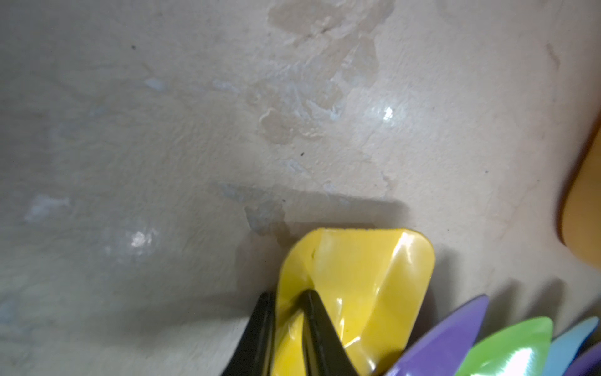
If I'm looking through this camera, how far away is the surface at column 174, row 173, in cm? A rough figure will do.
around 7 cm
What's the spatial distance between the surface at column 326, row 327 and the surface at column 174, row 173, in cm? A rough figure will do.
around 7 cm
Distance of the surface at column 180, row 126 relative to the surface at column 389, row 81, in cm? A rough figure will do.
around 8 cm
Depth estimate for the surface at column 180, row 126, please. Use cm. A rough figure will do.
around 7 cm
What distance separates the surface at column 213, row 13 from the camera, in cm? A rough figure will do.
around 7 cm
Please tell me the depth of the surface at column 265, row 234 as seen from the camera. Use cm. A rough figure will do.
around 9 cm
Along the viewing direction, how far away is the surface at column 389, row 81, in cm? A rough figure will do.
around 9 cm
